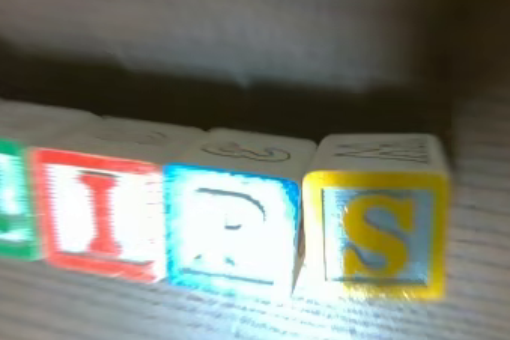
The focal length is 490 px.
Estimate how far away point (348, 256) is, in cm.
10.4
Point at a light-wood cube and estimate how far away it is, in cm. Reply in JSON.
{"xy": [232, 181], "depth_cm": 10.2}
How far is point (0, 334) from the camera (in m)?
0.17
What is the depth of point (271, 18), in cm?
11.7
